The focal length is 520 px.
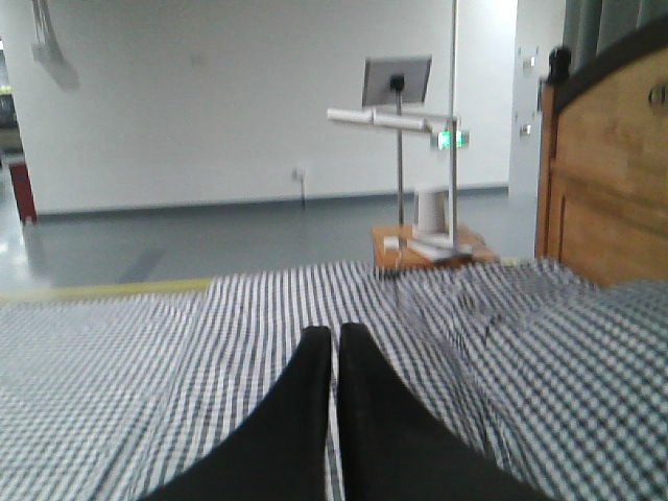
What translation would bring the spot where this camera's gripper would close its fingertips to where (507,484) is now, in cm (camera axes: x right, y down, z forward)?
(2.0, 0.0, -5.8)

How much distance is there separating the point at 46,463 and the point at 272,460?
0.952m

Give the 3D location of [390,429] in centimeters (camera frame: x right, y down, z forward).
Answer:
(0.8, 2.8, 7.5)

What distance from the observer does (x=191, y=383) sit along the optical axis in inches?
36.08

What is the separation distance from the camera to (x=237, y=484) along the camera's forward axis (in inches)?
2.37

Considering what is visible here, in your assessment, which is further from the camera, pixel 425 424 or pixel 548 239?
pixel 548 239

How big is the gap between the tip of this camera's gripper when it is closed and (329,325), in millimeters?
981

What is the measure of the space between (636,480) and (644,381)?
14.2cm

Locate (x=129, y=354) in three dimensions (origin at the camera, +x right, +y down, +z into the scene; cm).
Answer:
(-46.9, 27.6, 118.7)

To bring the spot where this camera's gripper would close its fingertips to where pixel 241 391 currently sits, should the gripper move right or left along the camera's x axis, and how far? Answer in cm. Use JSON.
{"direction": "left", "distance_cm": 15.9}

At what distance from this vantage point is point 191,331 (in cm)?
117.9

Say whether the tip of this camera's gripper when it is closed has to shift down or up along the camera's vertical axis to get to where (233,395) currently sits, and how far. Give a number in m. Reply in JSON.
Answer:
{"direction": "down", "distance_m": 0.241}

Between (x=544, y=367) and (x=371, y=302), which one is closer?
(x=544, y=367)

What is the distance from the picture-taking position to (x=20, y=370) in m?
1.138

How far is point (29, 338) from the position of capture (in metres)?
1.289

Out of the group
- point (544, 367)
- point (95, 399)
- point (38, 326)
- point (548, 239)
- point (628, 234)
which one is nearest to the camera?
point (544, 367)

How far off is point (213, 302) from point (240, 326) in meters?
0.184

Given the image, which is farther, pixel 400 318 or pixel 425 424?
pixel 400 318

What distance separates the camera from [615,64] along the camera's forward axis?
1.147 meters

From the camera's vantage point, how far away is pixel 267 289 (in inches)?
52.36

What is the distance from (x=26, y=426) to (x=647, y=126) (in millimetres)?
1317

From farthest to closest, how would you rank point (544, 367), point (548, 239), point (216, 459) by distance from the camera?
point (548, 239) > point (544, 367) > point (216, 459)

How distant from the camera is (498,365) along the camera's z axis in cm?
92.3

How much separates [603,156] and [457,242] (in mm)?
654

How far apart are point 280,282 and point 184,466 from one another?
676 millimetres

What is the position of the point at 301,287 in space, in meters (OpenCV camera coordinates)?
(-0.088, 0.137, 1.306)

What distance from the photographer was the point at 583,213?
52.51 inches
